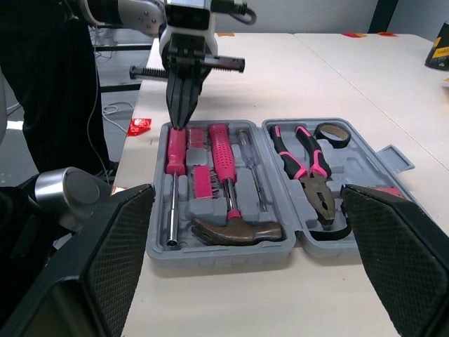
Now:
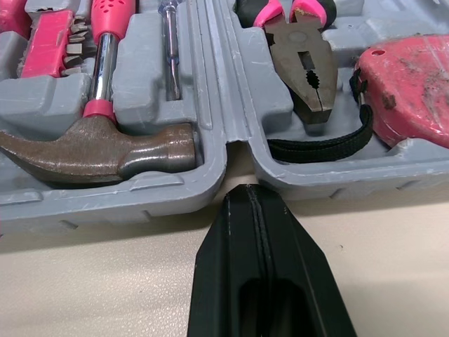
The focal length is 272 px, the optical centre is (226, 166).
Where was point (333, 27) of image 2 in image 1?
[330, 178]
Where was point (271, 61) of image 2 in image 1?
[305, 196]
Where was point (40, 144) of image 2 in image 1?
[219, 228]
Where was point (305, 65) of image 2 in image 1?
[320, 199]
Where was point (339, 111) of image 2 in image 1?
[337, 219]
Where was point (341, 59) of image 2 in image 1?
[336, 195]
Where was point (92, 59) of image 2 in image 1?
[221, 189]
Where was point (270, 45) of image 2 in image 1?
[304, 188]
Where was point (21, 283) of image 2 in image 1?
[210, 287]
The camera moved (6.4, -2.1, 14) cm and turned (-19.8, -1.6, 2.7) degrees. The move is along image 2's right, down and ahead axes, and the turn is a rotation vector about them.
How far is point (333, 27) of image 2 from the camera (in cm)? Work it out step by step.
Same point in image 1: (330, 178)
Lens distortion: small
Without the rotation = (330, 178) rotated by (19.8, 1.6, -2.7) degrees = (342, 75)
Disparity in y = 75 - 27 = 48 px
Pixels from centre = 75 - 166 = -91 px
Depth = (focal length * move down - pixels from centre * move ahead) / disparity = (272 * (-2.1) - (-91) * 14) / 48 = (-571.2 - (-1274)) / 48 = 702.8 / 48 = 14.6 cm
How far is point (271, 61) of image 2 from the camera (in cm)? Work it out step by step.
Same point in image 1: (305, 196)
Lens distortion: small
Without the rotation = (305, 196) rotated by (19.8, 1.6, -2.7) degrees = (315, 96)
Disparity in x = 315 - 271 = 44 px
Pixels from centre = 315 - 226 = 89 px
Depth = (focal length * move right - pixels from centre * move ahead) / disparity = (272 * 6.4 - 89 * 14) / 44 = (1740.8 - 1246) / 44 = 494.8 / 44 = 11.2 cm
